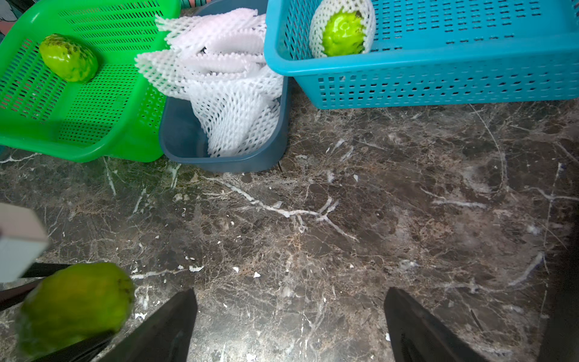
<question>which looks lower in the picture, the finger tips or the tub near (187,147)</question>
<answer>The finger tips.</answer>
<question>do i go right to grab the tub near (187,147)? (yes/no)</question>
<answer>No.</answer>
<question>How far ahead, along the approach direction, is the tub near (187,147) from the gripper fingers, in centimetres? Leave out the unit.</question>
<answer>21.0</answer>
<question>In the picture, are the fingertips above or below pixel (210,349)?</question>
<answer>Above.</answer>
